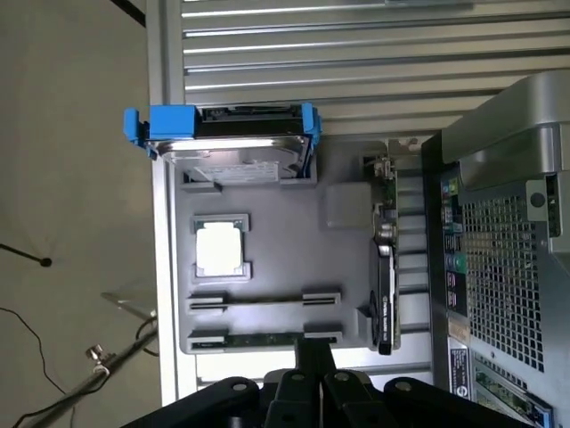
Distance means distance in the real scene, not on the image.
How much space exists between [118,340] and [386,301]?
3.914 ft

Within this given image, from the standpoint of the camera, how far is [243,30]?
375 mm

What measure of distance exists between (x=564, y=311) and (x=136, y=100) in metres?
1.36

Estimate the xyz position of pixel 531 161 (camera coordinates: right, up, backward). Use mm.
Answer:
(150, 34, -210)

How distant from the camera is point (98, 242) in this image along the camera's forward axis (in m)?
1.23

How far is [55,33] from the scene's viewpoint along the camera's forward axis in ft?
4.23

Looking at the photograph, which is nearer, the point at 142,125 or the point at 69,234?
the point at 142,125

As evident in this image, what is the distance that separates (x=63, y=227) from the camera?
123.9 centimetres

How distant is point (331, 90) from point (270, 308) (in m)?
0.23

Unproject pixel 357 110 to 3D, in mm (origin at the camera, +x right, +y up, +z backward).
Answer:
(77, 114, -368)

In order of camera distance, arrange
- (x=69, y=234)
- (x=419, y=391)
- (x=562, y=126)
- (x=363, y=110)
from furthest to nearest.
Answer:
1. (x=69, y=234)
2. (x=363, y=110)
3. (x=562, y=126)
4. (x=419, y=391)

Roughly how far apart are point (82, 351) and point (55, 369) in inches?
4.40

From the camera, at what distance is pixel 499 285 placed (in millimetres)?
255

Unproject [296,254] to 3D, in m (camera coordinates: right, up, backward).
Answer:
(0.012, -0.037, -0.352)

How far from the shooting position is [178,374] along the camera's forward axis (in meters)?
0.36

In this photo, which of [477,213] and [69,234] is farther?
[69,234]

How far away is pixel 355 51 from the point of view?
0.37m

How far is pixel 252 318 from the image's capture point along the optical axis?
349mm

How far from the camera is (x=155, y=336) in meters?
0.73

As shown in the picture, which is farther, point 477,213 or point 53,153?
point 53,153

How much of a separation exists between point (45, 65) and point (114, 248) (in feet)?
2.40

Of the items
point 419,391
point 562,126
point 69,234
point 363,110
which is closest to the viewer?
point 419,391

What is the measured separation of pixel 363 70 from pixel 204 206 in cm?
22.0
